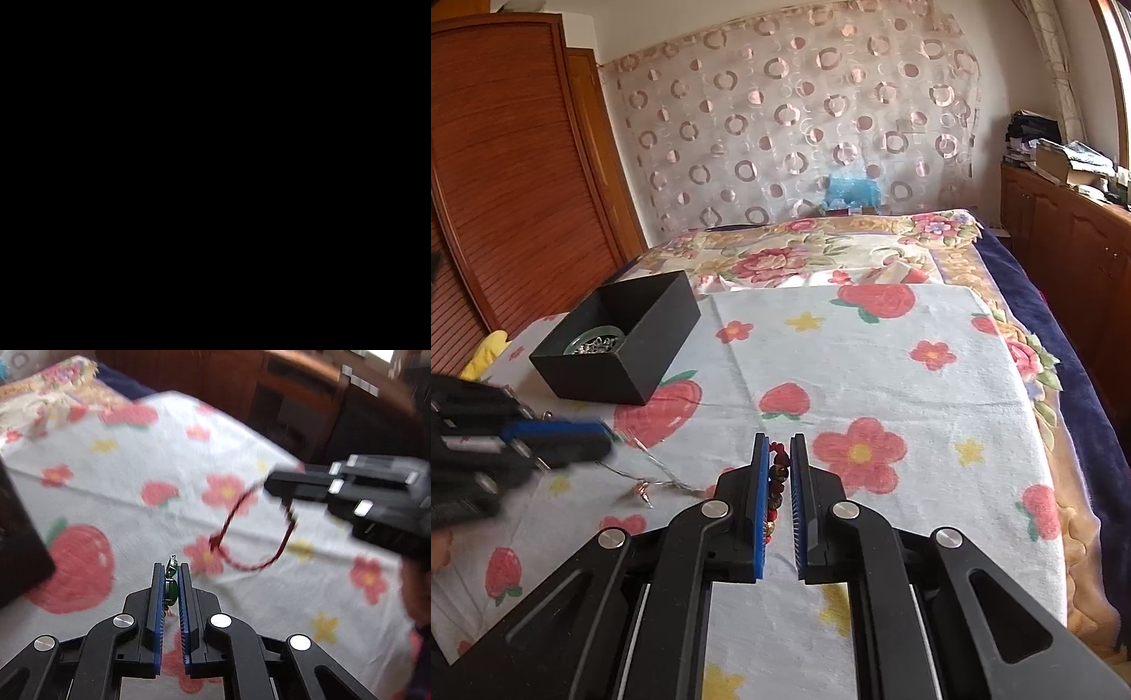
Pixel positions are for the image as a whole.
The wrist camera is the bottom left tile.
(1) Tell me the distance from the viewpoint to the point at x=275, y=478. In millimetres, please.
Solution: Approx. 163 millimetres.
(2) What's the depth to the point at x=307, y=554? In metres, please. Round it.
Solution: Approx. 0.22 metres.
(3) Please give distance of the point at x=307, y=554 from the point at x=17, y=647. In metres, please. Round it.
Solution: Approx. 0.24 metres.
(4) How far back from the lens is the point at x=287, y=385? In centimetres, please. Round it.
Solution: Approx. 103 centimetres.
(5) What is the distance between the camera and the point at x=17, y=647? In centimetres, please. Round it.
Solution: Approx. 12 centimetres.
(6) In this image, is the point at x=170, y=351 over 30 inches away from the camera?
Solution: Yes.
